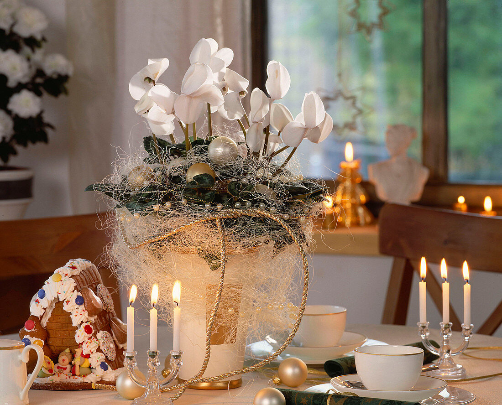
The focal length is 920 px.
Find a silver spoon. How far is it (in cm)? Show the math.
Position in the image: (363, 387)
Endpoints: (345, 385), (437, 366)
Size in pixels = √((437 - 345)² + (385 - 366)²) = 94 px
Actual size ≈ 11.7 cm
Distance from the camera = focal length × actual size / size in pixels = 920 × 11.7 / 94 = 114.5 cm
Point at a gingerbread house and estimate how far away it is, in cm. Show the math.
Position in the image: (75, 329)
Endpoints: (69, 261), (81, 388)
Size in pixels = √((81 - 69)² + (388 - 261)²) = 128 px
Actual size ≈ 16.9 cm
Distance from the camera = focal length × actual size / size in pixels = 920 × 16.9 / 128 = 121.5 cm
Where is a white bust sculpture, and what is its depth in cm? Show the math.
Position in the image: (399, 169)
Endpoints: (398, 202), (399, 124)
Size in pixels = √((399 - 398)² + (202 - 124)²) = 78 px
Actual size ≈ 21.8 cm
Distance from the camera = focal length × actual size / size in pixels = 920 × 21.8 / 78 = 257.1 cm
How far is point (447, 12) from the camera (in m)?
2.66
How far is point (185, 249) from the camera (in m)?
1.18
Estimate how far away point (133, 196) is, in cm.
117.5
